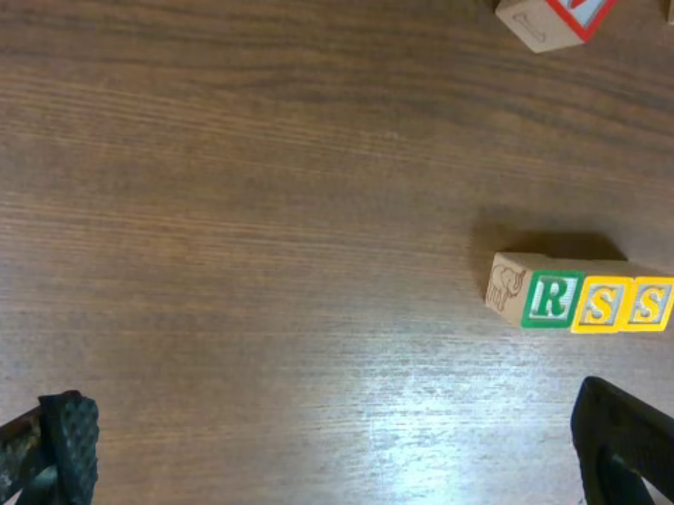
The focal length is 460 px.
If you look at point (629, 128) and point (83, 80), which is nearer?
point (83, 80)

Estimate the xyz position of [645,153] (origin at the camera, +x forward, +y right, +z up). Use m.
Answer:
(0.252, 0.167, 0.054)

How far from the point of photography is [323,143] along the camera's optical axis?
205 mm

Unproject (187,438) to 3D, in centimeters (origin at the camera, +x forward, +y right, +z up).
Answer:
(22.4, -7.5, -9.3)

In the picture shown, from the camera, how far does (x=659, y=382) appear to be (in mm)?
302

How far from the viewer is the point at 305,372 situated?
232 mm

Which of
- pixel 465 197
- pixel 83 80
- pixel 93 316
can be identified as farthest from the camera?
pixel 465 197

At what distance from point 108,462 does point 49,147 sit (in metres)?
0.149

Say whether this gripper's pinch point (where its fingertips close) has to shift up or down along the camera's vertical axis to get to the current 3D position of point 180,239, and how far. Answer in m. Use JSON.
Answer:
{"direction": "up", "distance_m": 0.040}

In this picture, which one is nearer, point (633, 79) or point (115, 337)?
point (115, 337)

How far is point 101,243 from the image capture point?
191mm

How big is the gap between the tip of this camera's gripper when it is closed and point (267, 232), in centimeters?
12.4

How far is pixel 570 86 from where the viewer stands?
0.230 metres

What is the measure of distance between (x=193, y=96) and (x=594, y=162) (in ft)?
0.673

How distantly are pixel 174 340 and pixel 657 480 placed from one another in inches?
7.39

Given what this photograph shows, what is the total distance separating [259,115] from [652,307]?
0.222 meters

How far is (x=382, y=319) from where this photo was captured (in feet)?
0.772

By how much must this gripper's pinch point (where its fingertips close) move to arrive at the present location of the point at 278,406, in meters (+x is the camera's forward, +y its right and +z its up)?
(0.138, -0.026, -0.045)

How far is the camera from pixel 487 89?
0.719 feet

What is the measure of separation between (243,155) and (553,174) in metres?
0.159

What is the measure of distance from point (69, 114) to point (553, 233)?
239mm

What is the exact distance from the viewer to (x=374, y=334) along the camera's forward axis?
23.7 centimetres

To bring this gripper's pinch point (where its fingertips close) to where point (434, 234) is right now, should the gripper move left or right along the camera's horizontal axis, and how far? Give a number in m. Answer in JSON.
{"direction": "right", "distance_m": 0.053}

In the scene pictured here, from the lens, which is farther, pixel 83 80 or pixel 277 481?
pixel 277 481

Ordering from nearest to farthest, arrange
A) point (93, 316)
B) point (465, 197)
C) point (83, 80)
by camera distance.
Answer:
point (83, 80) → point (93, 316) → point (465, 197)

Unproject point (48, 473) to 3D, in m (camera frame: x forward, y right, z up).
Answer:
(0.074, -0.049, -0.037)

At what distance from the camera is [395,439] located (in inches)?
10.12
